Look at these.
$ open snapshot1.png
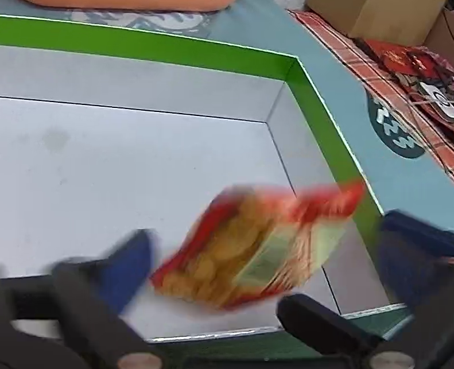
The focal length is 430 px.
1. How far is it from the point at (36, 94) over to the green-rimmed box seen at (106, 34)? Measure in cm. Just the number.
7.0
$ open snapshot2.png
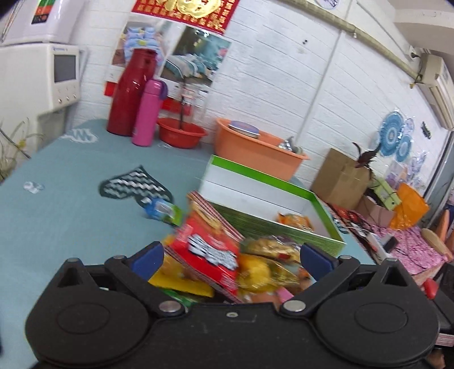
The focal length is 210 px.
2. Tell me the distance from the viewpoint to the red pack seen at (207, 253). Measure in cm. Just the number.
18.3
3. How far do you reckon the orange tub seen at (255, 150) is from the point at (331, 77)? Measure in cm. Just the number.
56.5
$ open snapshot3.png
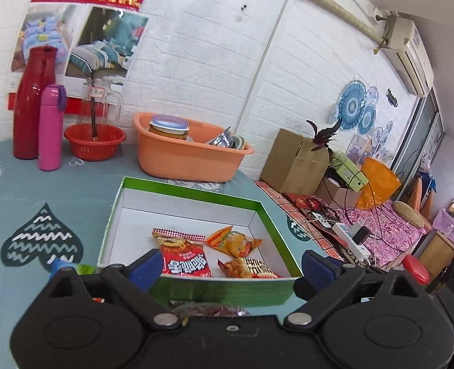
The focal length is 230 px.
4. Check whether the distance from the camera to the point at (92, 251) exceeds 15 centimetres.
yep
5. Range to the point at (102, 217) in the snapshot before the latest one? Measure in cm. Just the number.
27.1
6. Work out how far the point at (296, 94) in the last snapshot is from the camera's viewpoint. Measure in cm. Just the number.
87.2
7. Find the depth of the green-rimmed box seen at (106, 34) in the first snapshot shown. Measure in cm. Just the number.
26.1
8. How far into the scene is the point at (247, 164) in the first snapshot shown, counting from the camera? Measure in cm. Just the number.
30.7
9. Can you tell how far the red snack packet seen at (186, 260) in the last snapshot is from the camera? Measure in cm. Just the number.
30.3
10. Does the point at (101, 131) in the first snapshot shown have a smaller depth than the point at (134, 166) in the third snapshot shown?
yep
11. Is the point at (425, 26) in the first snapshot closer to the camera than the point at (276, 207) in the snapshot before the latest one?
nope
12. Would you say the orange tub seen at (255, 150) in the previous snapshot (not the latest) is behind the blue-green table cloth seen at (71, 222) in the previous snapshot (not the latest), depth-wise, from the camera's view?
yep
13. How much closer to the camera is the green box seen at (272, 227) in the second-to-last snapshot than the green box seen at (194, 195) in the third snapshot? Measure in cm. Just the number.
10.3
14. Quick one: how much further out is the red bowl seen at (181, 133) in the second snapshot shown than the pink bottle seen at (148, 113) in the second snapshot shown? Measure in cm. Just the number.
9.4
